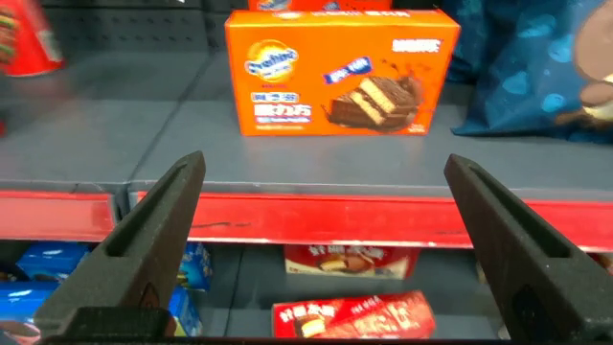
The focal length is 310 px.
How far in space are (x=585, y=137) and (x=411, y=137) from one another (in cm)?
15.9

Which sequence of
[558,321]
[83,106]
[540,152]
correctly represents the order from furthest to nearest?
[83,106]
[540,152]
[558,321]

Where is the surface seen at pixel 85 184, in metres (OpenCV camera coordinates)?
(-0.176, 0.011, 0.250)

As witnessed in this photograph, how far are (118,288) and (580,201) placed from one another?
313mm

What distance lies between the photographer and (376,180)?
0.828 feet

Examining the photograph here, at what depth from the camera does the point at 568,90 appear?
0.841 feet

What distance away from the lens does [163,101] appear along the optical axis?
35.9 centimetres

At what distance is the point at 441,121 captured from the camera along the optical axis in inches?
12.79

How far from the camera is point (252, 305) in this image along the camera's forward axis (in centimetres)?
60.7

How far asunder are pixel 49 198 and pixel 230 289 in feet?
1.455

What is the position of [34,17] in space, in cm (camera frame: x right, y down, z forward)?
(-33.3, -18.9, 38.4)

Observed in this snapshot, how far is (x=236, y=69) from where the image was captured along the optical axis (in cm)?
26.5

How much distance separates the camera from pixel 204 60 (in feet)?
1.501

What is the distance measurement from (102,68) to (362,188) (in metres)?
0.401

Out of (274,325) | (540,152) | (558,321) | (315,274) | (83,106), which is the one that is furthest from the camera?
(315,274)

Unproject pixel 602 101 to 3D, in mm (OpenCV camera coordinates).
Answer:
(246, -58, 257)

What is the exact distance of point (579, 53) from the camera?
24.6 centimetres

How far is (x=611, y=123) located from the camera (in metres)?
0.268

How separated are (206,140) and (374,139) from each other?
161 millimetres

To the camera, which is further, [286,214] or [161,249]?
[286,214]

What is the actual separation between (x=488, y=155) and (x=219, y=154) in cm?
24.1

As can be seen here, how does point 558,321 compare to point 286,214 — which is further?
point 286,214

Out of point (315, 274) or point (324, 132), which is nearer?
point (324, 132)
